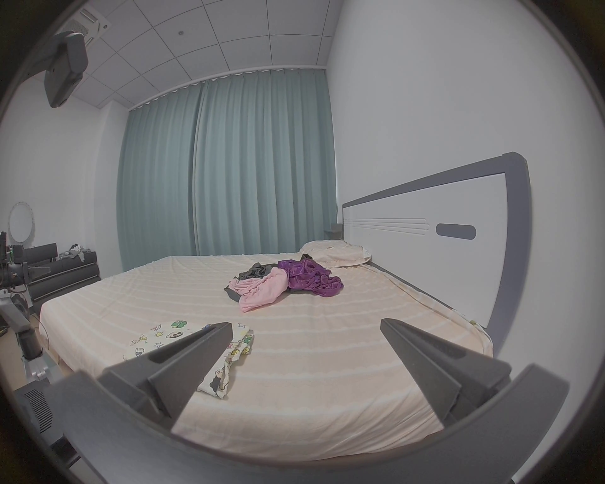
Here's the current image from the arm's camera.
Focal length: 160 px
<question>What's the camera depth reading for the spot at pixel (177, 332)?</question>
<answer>35 centimetres.</answer>
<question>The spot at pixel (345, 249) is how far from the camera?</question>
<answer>108 centimetres.</answer>
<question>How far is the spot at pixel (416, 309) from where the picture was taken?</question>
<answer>47 centimetres.</answer>
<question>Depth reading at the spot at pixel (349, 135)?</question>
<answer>127 centimetres.</answer>
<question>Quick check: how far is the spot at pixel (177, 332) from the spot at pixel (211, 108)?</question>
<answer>254 centimetres.</answer>
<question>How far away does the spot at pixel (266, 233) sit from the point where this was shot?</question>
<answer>187 centimetres.</answer>
